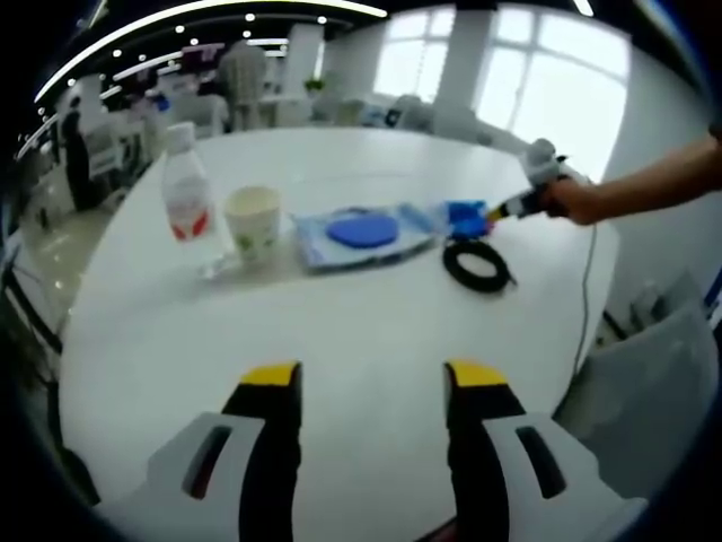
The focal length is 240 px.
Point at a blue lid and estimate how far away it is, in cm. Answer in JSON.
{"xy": [363, 234], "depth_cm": 31.6}
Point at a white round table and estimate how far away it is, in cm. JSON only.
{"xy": [339, 328], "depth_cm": 22.1}
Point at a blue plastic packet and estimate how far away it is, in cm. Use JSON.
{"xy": [463, 218], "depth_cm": 40.0}
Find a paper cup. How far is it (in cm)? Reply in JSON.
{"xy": [255, 223], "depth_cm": 21.5}
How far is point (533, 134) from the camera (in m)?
1.748
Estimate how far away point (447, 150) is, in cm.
97.2
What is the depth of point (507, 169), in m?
1.022
